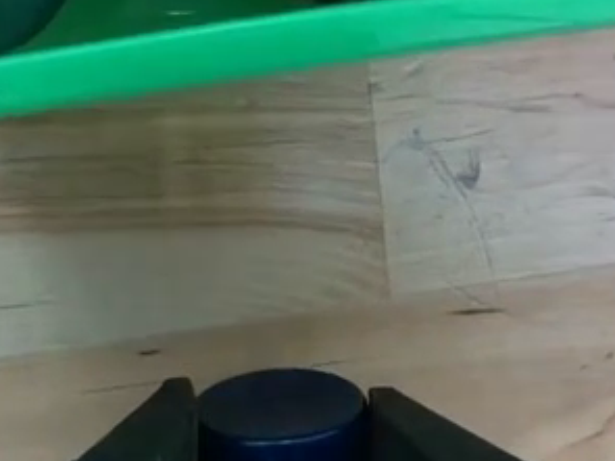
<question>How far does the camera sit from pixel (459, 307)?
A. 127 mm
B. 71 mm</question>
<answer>A. 127 mm</answer>
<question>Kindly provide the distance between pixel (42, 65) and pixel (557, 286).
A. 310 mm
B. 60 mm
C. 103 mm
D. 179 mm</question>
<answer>C. 103 mm</answer>
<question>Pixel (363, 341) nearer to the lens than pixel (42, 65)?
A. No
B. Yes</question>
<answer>A. No</answer>
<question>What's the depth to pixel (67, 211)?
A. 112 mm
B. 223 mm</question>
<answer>A. 112 mm</answer>
